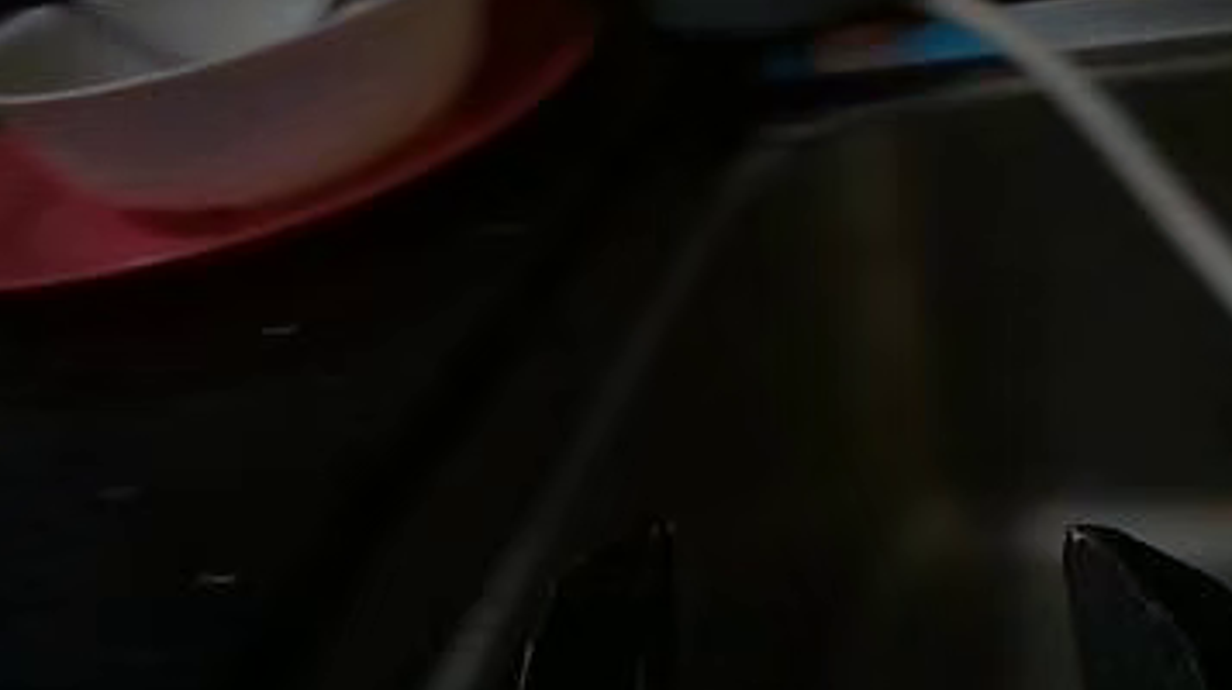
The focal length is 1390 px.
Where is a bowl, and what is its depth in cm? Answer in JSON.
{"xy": [232, 91], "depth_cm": 34.8}
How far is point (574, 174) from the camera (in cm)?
38.2
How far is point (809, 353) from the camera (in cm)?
44.9
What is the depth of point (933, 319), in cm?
47.5
